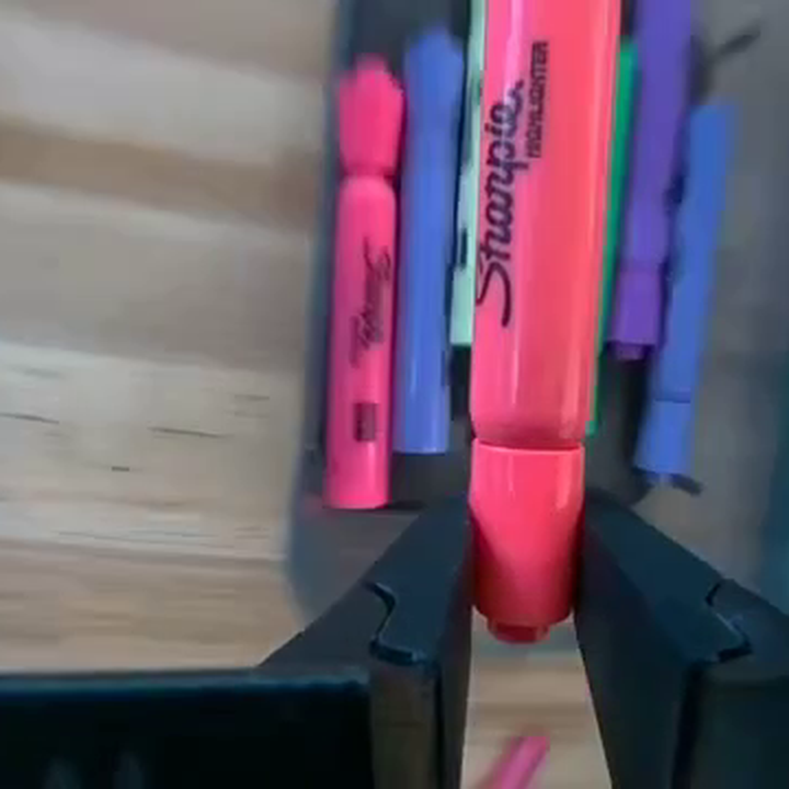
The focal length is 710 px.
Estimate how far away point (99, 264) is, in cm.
20.3
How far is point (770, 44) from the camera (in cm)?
23.6
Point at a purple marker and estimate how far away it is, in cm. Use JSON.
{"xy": [432, 66], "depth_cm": 19.9}
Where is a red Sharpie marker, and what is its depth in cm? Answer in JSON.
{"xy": [549, 58], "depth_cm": 8.4}
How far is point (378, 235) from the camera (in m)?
0.201
